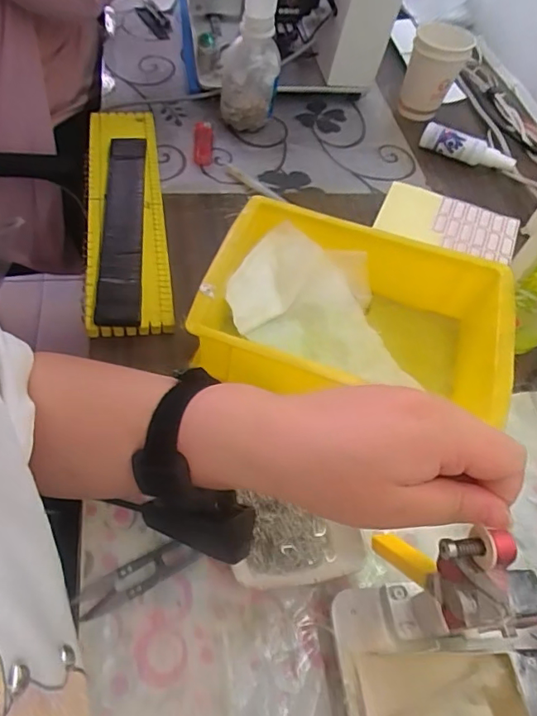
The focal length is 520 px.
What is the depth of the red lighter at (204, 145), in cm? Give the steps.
Opposite edges: (203, 122), (202, 168)
Real span: about 5.8 cm
Apparent span = sqrt((203 - 202)^2 + (168 - 122)^2) = 46 px
Distance = focal length * real span / apparent span = 520 * 5.8 / 46 = 65.6 cm
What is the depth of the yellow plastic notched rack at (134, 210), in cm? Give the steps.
Opposite edges: (130, 111), (128, 336)
Real span: about 24.6 cm
Apparent span = sqrt((130 - 128)^2 + (336 - 111)^2) = 225 px
Distance = focal length * real span / apparent span = 520 * 24.6 / 225 = 56.9 cm
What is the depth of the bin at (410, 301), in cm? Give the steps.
Opposite edges: (195, 294), (514, 361)
Real span: about 28.7 cm
Apparent span = sqrt((514 - 195)^2 + (361 - 294)^2) = 326 px
Distance = focal length * real span / apparent span = 520 * 28.7 / 326 = 45.8 cm
